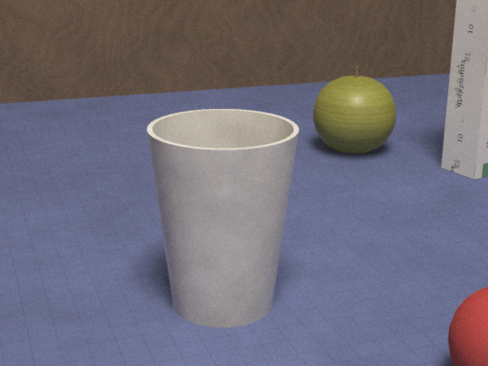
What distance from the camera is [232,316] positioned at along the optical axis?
1.632 feet

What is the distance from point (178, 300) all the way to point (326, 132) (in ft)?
1.12

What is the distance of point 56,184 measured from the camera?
0.74 m

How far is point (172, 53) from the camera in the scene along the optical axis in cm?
105.3

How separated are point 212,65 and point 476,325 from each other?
0.71m

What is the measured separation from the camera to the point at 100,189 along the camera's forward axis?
0.72 meters

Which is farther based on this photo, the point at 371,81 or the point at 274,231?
the point at 371,81

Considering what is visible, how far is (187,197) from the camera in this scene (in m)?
0.47

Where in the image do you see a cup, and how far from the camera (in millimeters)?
[223,209], 466 millimeters

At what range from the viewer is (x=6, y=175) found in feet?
2.48

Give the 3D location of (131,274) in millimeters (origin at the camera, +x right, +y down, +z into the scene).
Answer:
(-75, 61, 568)

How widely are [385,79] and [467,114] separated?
0.41 metres

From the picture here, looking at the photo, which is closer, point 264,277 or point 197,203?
point 197,203

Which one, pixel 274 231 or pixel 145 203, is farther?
pixel 145 203

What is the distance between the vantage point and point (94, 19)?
1009mm

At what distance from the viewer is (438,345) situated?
484 mm

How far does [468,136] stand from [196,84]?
0.42m

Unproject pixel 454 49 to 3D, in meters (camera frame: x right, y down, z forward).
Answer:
(0.186, -0.119, 0.750)
